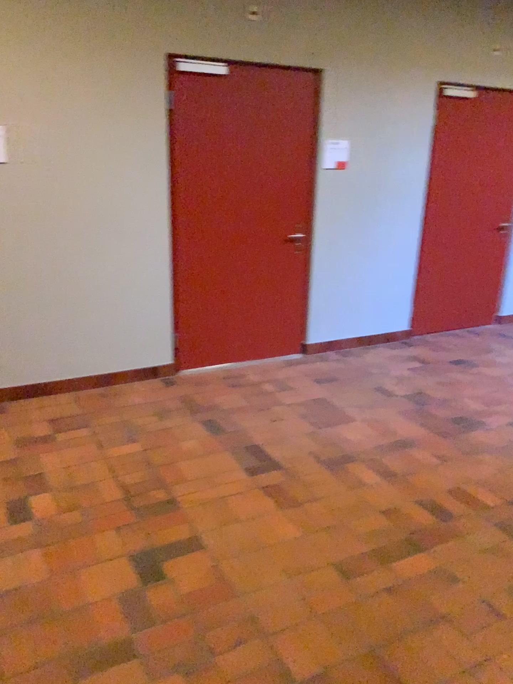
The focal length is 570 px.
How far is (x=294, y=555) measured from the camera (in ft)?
7.65

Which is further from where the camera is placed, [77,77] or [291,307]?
[291,307]

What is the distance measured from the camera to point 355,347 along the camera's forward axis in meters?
4.85

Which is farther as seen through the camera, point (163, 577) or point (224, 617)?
point (163, 577)

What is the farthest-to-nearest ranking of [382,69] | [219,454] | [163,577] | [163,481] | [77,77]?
[382,69]
[77,77]
[219,454]
[163,481]
[163,577]

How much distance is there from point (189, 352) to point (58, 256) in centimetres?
123

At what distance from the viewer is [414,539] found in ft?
8.00

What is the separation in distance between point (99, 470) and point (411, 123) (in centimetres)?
351

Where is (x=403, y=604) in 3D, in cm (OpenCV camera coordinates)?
(54, 99, 208)

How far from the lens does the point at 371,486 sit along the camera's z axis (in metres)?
2.84

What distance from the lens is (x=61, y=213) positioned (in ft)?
11.7

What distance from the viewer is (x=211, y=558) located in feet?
7.58

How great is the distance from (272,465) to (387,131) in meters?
2.89

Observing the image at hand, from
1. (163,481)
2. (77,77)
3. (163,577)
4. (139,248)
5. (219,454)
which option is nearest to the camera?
(163,577)

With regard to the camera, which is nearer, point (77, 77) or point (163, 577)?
point (163, 577)

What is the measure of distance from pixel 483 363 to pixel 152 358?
2.64 m

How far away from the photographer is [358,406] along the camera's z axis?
148 inches

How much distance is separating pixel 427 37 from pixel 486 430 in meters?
2.95

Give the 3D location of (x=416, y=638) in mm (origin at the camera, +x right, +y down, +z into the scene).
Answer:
(550, 1036, 1938)

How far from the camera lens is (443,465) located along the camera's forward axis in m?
3.05

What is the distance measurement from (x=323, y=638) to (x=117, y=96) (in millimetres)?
3189

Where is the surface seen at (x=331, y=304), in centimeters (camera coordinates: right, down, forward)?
(64, -25, 478)

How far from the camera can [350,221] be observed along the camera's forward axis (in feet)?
15.2
